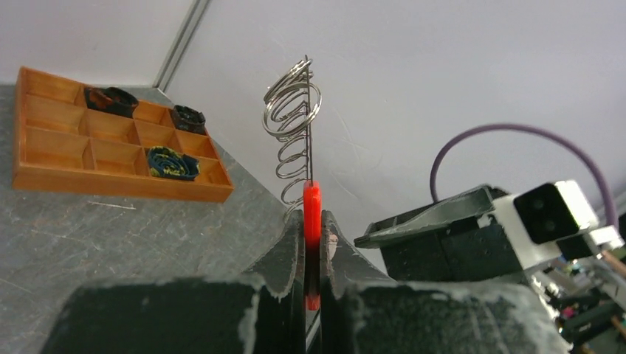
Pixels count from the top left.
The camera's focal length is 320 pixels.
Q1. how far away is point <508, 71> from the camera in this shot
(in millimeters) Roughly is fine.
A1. Point <508, 71> is at a depth of 648 mm.

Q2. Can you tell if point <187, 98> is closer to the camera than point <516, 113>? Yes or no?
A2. no

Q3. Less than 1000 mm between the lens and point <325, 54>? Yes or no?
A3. yes

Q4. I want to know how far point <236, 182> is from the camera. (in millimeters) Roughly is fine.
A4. The range from the camera to point <236, 182> is 790 mm.

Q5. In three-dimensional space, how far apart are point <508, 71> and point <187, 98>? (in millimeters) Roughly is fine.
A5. The direct distance between point <508, 71> and point <187, 98> works out to 810 mm.

